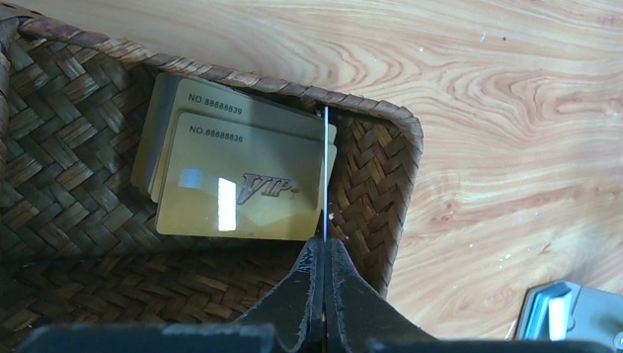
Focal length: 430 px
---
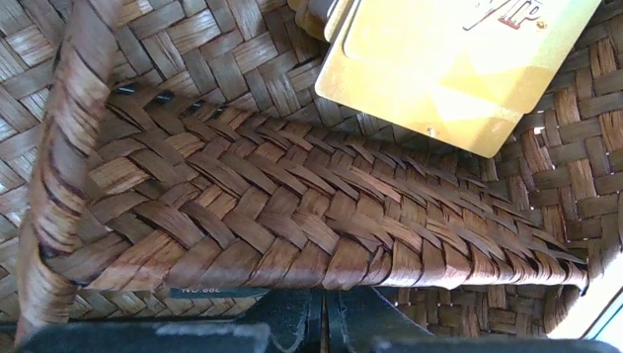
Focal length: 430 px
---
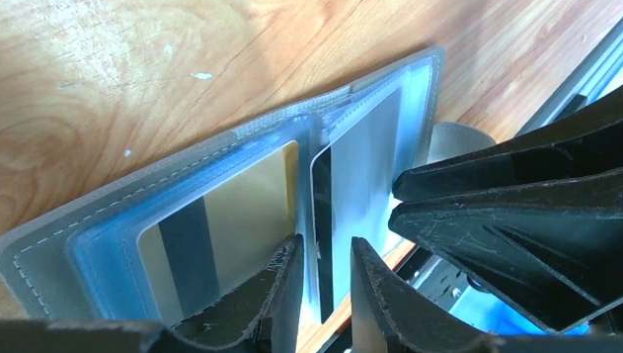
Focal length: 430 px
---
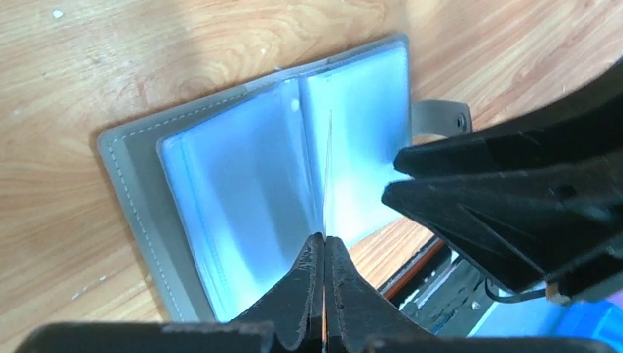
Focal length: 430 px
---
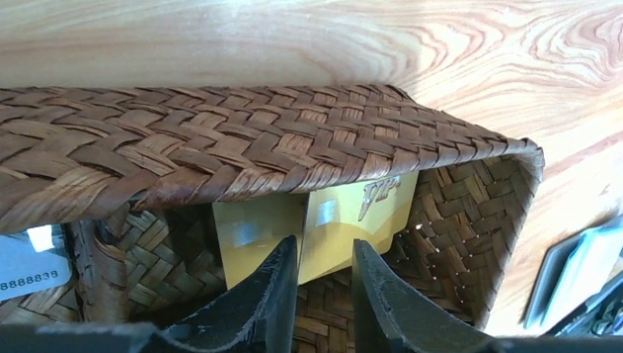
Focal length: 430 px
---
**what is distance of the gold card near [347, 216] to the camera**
About 177 mm

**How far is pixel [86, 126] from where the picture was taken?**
About 100 mm

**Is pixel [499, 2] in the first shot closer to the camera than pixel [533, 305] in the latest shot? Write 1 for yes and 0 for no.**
1

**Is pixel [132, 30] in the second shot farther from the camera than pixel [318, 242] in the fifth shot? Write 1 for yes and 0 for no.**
0

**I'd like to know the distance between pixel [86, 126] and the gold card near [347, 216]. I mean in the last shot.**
About 105 mm

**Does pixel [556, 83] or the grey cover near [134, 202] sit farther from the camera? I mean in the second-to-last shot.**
Pixel [556, 83]

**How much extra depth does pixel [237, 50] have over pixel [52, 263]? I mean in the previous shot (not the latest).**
About 26 mm

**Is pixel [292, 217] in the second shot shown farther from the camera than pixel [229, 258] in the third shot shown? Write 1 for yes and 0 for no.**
0

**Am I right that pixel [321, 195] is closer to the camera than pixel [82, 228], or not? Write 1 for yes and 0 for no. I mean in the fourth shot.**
0

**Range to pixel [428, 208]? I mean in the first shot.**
About 326 mm

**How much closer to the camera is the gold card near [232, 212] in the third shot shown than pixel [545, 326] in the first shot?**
350 mm

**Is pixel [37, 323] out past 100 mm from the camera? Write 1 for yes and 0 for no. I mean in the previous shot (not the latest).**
1

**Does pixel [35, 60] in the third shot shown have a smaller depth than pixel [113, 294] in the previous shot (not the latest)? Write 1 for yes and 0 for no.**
1

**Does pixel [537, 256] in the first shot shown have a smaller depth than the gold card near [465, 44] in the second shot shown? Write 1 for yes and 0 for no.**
0

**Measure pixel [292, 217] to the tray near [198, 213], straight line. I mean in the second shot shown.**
About 21 mm

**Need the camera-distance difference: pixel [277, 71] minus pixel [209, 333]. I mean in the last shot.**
About 102 mm

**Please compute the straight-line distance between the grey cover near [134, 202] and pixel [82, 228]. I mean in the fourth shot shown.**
About 19 mm

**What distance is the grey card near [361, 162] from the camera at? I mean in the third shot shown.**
About 156 mm

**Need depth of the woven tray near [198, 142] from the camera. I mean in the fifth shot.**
About 104 mm

